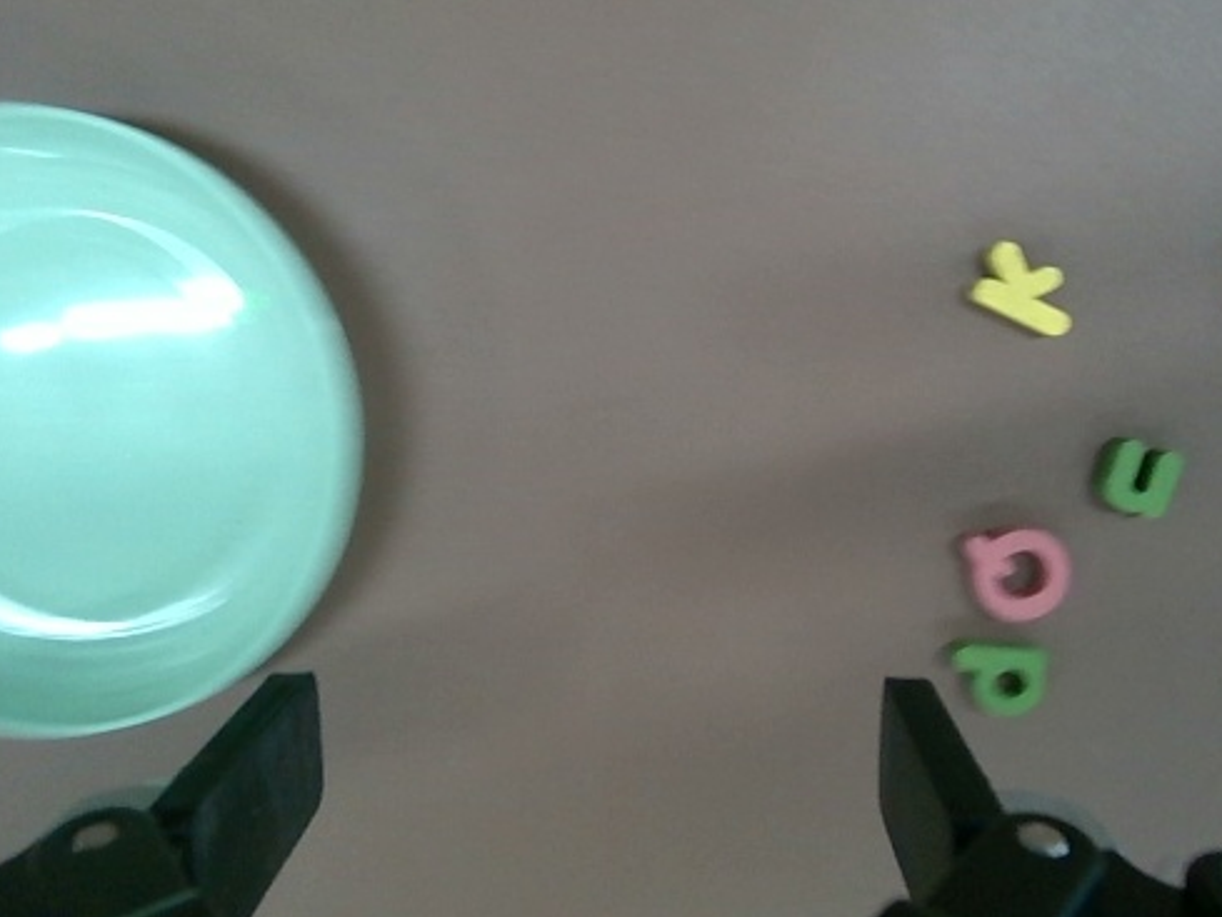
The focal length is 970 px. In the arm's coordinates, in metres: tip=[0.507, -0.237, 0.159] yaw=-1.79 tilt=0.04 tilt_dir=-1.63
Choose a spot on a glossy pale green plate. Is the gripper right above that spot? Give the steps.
Glossy pale green plate: at (111, 431)
Where the gripper would land: (613, 507)
Error right in the picture: about -0.167 m
Error up in the picture: about 0.031 m
Picture right, in the arm's axes = (cos(yaw), sin(yaw)) = (cos(-1.79), sin(-1.79)) = (-0.217, -0.976)
Picture up, in the arm's axes = (-sin(yaw), cos(yaw)) = (0.976, -0.217)
Move = error right * picture right + error up * picture up = -0.167 * (-0.217, -0.976) + 0.031 * (0.976, -0.217) = (0.066, 0.156) m
Target = tip + move = (0.507, -0.237) + (0.066, 0.156) = (0.573, -0.081) m
Length of the move = sqrt(0.066^2 + 0.156^2) = 0.169 m
Lined up (within 0.02 m)? 0.169 >= 0.02, so no
